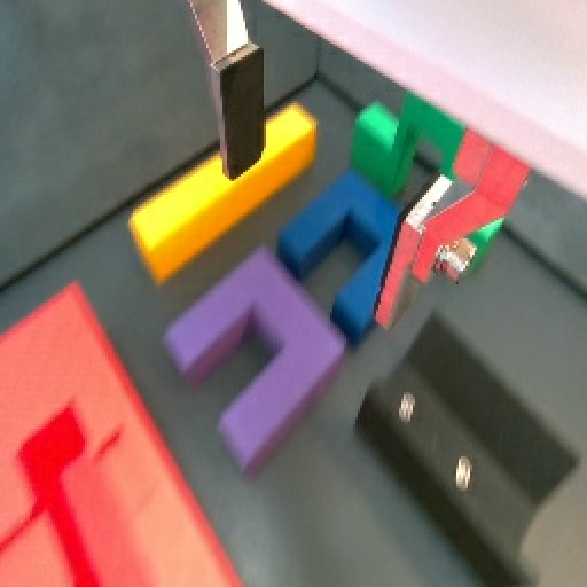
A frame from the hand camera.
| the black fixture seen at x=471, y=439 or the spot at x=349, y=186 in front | The black fixture seen at x=471, y=439 |
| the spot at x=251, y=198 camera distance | 0.36 m |
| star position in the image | Not visible |
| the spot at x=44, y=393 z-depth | 0.22 m |
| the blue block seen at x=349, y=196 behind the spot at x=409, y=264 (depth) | 0.22 m |
